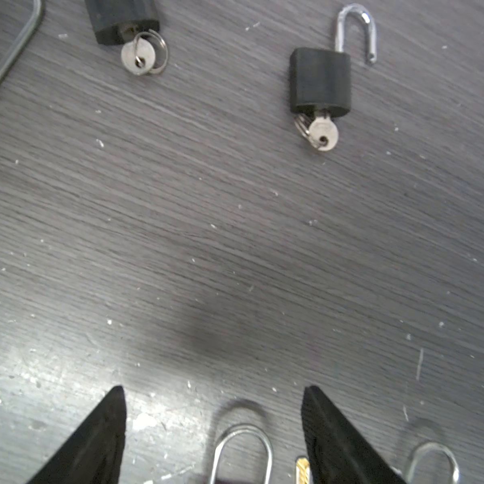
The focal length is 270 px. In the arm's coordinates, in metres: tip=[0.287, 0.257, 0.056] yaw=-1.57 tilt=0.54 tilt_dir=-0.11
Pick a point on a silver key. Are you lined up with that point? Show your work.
Silver key: pixel (138, 61)
Going straight down, the gripper lands at: (207, 355)
Gap right in the picture ~ -0.034 m
Gap up in the picture ~ 0.138 m
Picture right, in the arm's axes = (cos(yaw), sin(yaw)) = (cos(-1.57), sin(-1.57)) = (0.001, -1.000)
Picture up, in the arm's axes = (-sin(yaw), cos(yaw)) = (1.000, 0.001)
Move = gap right * picture right + gap up * picture up = -0.034 * (0.001, -1.000) + 0.138 * (1.000, 0.001) = (0.138, 0.034) m
Goal = tip + move = (0.287, 0.257) + (0.138, 0.034) = (0.425, 0.291) m
Length of the move = sqrt(0.138**2 + 0.034**2) = 0.142 m
Lined up (within 0.02 m)? 0.142 >= 0.02, so no
